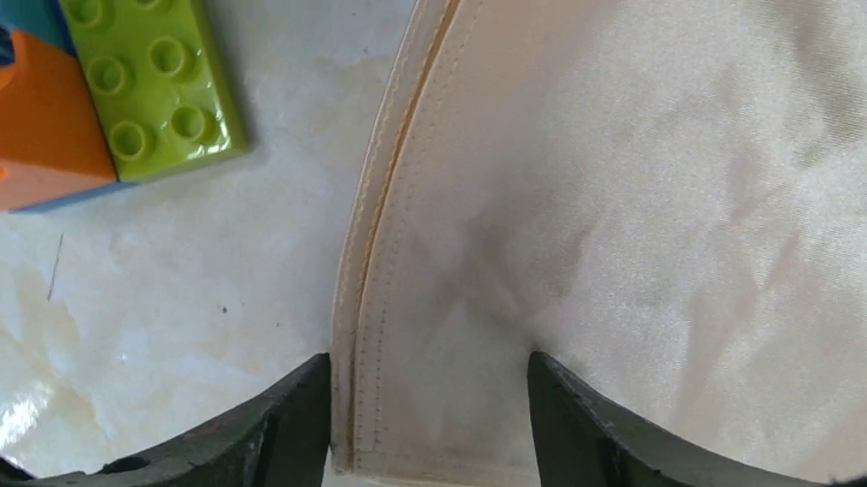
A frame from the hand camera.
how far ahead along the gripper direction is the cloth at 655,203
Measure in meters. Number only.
0.032

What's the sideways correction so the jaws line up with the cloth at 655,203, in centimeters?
right: 6.3

